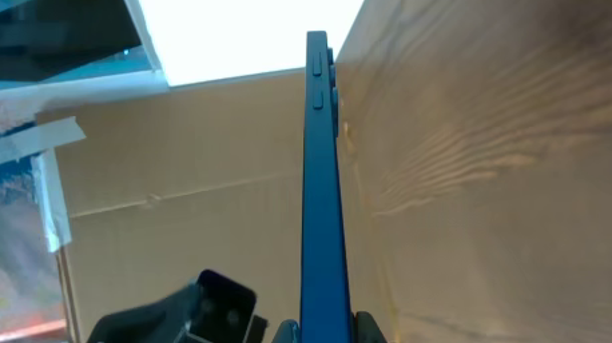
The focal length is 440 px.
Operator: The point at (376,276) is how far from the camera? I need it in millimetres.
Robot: 872
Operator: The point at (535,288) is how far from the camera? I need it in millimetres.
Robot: 435
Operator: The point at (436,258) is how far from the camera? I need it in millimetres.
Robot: 641
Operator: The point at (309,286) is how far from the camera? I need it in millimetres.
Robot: 82
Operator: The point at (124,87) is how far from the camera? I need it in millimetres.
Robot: 878
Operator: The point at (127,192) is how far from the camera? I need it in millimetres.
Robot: 840
